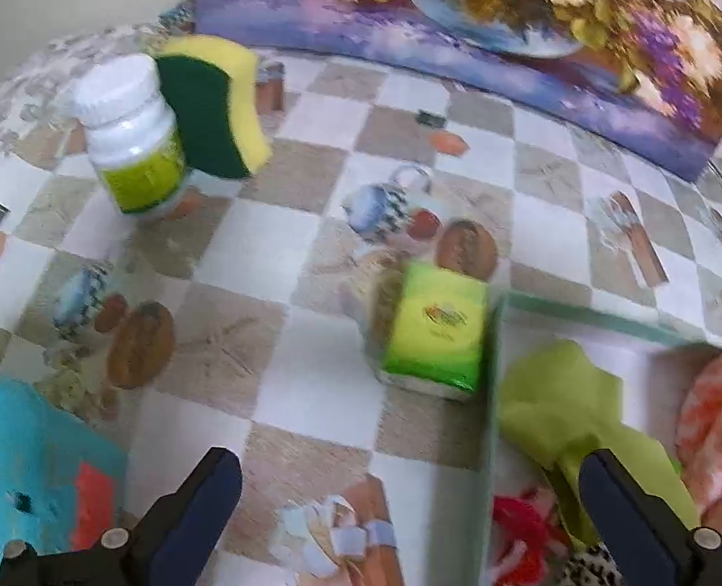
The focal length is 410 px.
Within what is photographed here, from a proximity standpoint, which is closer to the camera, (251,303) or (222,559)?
(222,559)

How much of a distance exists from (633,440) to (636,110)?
0.340 m

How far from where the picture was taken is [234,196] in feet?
0.857

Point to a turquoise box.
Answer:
[4, 465]

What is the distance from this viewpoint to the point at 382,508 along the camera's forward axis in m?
0.173

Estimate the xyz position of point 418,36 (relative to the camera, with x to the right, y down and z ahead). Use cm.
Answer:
(4.8, -25.1, 33.7)

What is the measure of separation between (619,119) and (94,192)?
1.578ft

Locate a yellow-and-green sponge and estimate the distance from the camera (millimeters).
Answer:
(217, 107), 210 millimeters

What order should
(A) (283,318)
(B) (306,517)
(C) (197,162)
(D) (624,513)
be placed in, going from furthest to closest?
1. (C) (197,162)
2. (A) (283,318)
3. (B) (306,517)
4. (D) (624,513)

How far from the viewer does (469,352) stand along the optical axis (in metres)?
0.192

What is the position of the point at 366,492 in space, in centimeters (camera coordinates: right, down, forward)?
(0.1, 9.4, 17.7)

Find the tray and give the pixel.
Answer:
[493,452]

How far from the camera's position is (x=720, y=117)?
0.279m

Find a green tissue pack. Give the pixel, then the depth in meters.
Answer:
(433, 329), 0.196 meters

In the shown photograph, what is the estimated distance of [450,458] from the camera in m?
0.187

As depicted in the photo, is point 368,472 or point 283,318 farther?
point 283,318

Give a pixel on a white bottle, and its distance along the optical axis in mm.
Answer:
(134,146), 193 mm

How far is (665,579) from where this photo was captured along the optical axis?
4.8 centimetres

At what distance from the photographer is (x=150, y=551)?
62 millimetres

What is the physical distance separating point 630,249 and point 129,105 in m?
0.351

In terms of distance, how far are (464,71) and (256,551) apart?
41.7cm

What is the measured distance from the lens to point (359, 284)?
0.233 meters
